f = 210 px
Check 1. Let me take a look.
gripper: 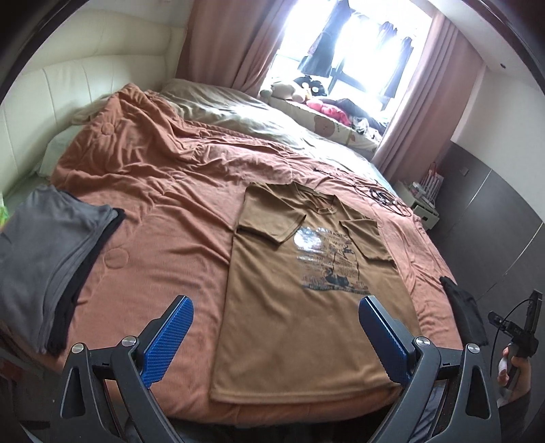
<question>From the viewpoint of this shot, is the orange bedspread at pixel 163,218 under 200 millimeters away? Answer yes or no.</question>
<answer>no</answer>
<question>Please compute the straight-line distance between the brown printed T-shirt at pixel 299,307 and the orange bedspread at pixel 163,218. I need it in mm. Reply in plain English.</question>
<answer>Approximately 374 millimeters.</answer>
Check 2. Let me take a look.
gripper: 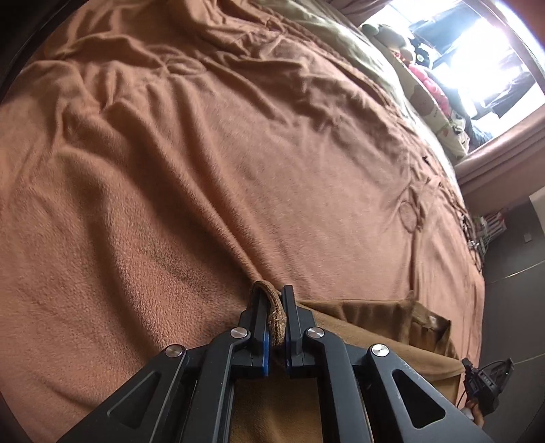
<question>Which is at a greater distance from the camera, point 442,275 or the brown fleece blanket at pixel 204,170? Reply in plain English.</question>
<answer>Point 442,275, I'd say.</answer>
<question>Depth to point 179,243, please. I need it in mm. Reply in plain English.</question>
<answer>124 millimeters from the camera.</answer>
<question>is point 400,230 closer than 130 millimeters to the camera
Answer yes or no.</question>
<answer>no</answer>
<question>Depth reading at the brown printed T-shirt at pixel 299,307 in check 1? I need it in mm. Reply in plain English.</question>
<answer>Approximately 401 millimeters.</answer>
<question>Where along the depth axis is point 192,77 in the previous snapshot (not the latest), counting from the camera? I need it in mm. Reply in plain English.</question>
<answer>Close to 1231 millimeters.</answer>
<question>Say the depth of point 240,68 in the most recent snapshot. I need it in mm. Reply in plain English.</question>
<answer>Roughly 225 millimeters from the viewpoint.</answer>
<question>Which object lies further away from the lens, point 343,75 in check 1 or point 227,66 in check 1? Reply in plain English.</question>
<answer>Point 343,75 in check 1 is further away.</answer>
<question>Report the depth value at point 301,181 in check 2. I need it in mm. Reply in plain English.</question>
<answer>About 205 millimeters from the camera.</answer>
